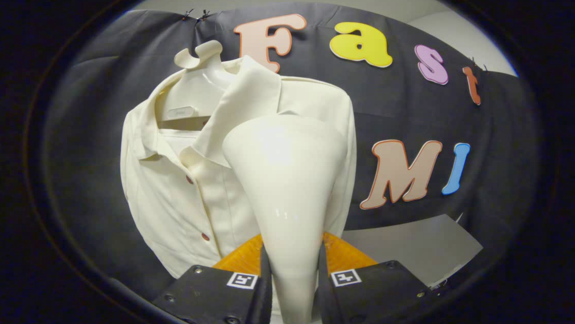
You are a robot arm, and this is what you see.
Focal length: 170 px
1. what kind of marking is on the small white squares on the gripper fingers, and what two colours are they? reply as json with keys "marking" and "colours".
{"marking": "square fiducial tag pattern", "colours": ["black", "white"]}
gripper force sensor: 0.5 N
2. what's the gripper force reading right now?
0.5 N
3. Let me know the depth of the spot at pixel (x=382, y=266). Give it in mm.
The depth is 60 millimetres.
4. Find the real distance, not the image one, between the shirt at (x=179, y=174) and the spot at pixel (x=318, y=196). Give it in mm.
Approximately 169 millimetres.
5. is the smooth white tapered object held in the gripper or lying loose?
held in the gripper
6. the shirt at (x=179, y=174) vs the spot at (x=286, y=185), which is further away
The shirt, by depth.
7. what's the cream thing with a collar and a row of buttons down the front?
a shirt or jacket
